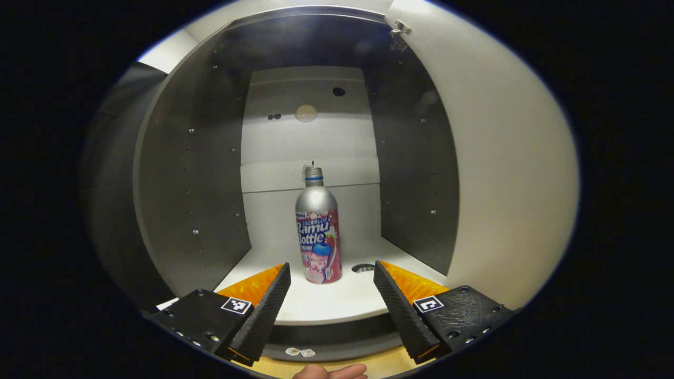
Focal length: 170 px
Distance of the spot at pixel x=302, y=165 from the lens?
39.2 cm

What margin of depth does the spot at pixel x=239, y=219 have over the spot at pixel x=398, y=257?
4.9 cm

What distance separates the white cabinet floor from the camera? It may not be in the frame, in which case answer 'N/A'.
16.6 cm

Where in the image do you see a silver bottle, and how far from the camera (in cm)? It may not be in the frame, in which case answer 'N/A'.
x=317, y=231, 21.8 cm

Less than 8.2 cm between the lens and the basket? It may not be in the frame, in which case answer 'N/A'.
N/A

